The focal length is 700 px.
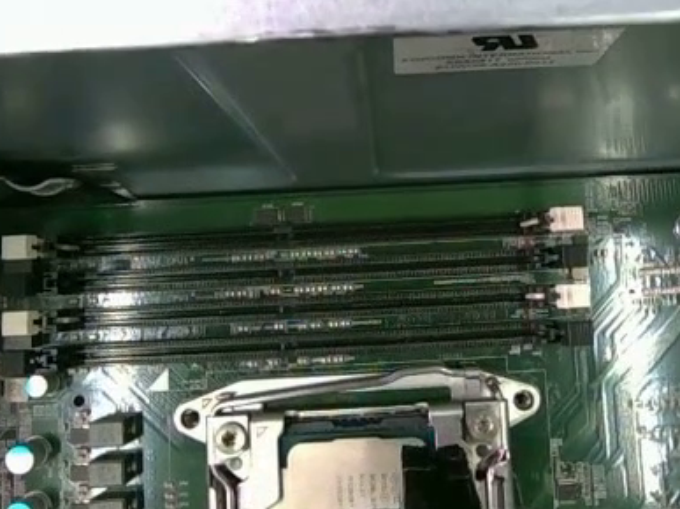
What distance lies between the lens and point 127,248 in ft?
0.674

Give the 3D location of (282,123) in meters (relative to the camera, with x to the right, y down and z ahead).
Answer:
(-0.011, -0.024, 0.128)

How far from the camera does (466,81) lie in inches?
4.21

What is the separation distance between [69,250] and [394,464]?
0.108 meters

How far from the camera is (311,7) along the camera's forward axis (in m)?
0.055

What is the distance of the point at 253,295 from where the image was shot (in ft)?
0.664

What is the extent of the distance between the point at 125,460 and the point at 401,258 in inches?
3.71

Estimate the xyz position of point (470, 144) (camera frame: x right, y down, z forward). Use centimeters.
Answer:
(3.0, -2.5, 15.5)

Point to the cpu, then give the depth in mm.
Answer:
(347, 488), 192 mm

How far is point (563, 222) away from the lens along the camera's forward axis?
0.597 ft

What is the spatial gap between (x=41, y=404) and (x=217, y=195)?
0.078m

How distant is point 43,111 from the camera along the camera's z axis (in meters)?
0.124

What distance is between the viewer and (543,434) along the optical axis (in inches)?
7.73

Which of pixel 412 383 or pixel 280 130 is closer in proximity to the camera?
pixel 280 130

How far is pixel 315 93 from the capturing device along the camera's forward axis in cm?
11.0

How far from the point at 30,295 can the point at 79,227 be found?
24mm

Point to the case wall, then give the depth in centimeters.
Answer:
[361, 0], 5.4 centimeters

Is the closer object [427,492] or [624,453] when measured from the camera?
[427,492]

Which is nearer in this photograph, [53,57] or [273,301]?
[53,57]
